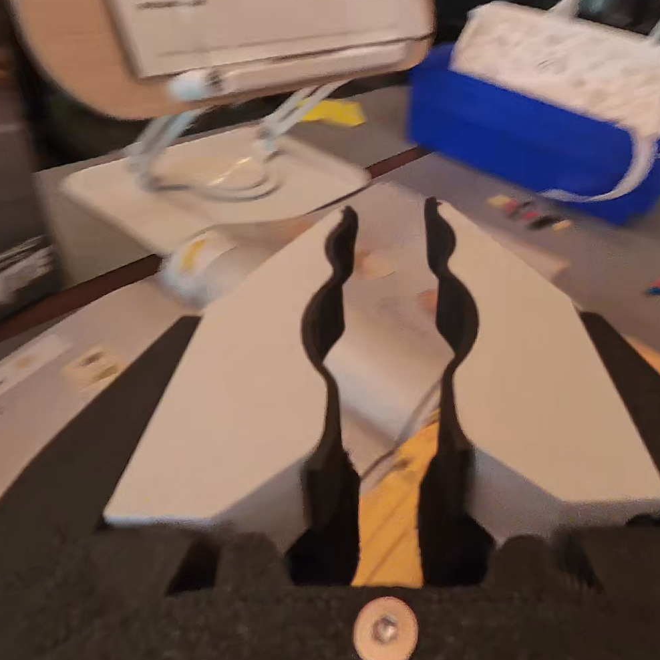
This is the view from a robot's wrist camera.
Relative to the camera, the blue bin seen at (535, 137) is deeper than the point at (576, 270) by 0.07 m.
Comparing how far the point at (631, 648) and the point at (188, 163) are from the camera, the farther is the point at (188, 163).
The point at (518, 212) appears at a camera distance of 0.50 m.
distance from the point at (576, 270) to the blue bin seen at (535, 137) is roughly 0.16 m
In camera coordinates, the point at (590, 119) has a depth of 0.45 m.
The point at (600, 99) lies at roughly 0.53 m from the camera.
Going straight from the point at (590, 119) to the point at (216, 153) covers 0.36 m.
